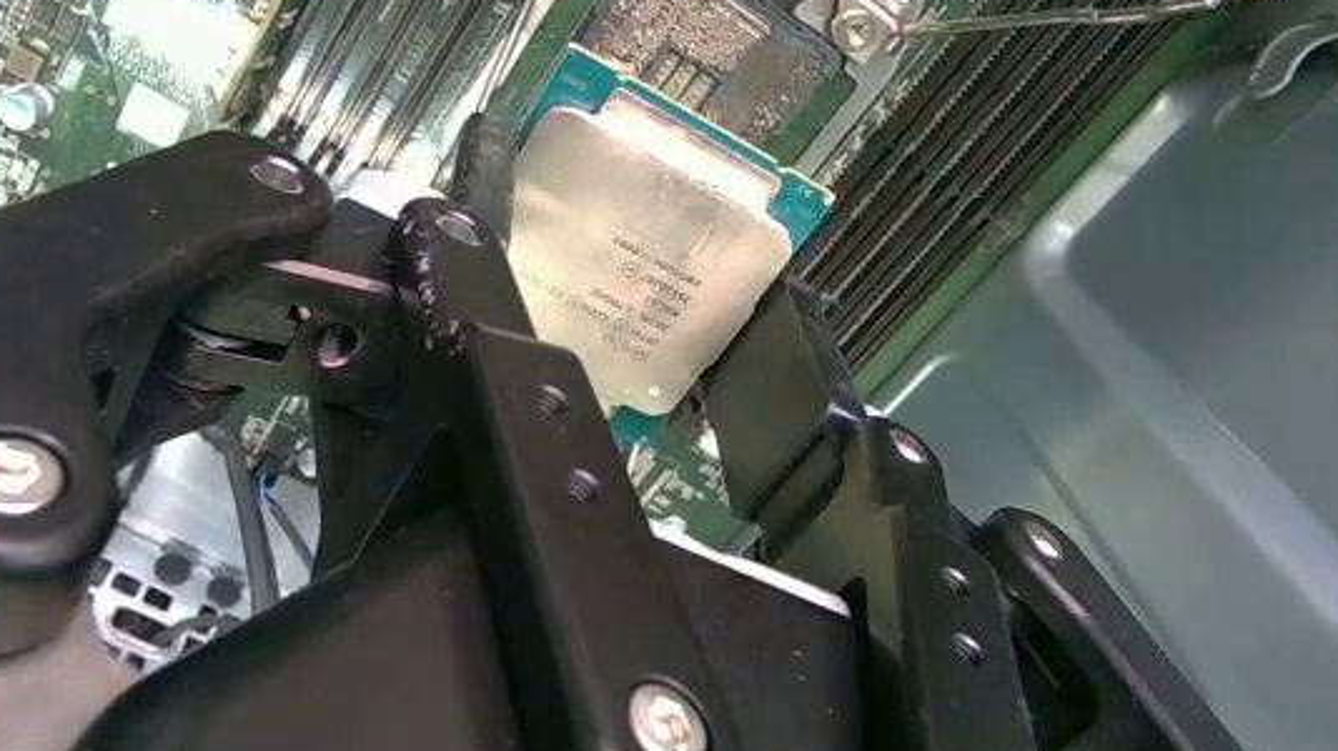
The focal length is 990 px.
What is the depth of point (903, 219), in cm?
23.6
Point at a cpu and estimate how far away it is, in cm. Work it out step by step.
Location: (657, 239)
Endpoints: (516, 177), (748, 316)
Span in pixels = √((748 − 516)² + (316 − 177)²) = 270 px
Physical span ≈ 4.1 cm
Depth = focal length × physical span ÷ span in pixels = 990 × 4.1 ÷ 270 = 15.0 cm
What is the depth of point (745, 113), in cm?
22.3
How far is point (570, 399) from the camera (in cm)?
8.8
